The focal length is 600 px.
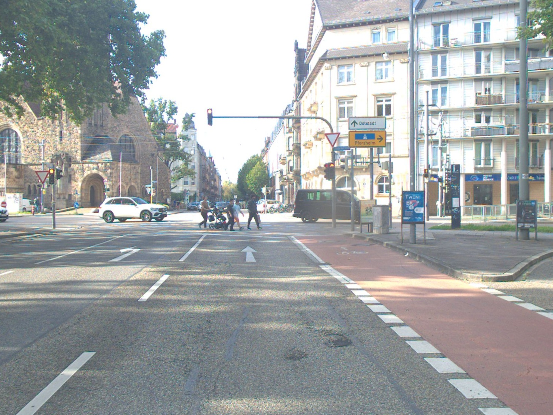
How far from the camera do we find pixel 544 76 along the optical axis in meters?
57.3

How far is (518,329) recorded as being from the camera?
707 cm

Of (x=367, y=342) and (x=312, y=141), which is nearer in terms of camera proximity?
(x=367, y=342)

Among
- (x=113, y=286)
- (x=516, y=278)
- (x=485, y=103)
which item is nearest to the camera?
(x=113, y=286)

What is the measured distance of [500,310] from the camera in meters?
8.31

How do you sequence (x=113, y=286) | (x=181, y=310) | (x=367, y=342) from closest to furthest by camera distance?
(x=367, y=342) < (x=181, y=310) < (x=113, y=286)

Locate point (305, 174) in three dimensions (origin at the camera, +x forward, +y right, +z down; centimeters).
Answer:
(7509, 357, -390)

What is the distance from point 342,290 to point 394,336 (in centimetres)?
323

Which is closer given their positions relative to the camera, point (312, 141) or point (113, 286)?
point (113, 286)

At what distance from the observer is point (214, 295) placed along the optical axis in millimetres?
9509

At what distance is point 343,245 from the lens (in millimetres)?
18976

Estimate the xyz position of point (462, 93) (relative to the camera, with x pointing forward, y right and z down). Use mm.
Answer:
(57765, 17843, -10359)

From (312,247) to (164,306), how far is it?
35.4 ft

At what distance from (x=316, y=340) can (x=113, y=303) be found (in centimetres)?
355

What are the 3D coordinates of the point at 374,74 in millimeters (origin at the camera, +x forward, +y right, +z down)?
(60597, 9830, -12722)

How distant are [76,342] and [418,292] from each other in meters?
5.61

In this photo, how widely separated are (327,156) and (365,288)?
52425mm

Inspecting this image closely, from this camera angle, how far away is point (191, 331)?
277 inches

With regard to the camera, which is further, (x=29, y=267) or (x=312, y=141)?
(x=312, y=141)

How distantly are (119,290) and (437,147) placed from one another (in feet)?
173

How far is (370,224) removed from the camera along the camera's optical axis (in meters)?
24.7

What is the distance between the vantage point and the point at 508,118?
188 ft

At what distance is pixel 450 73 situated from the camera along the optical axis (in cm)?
5817
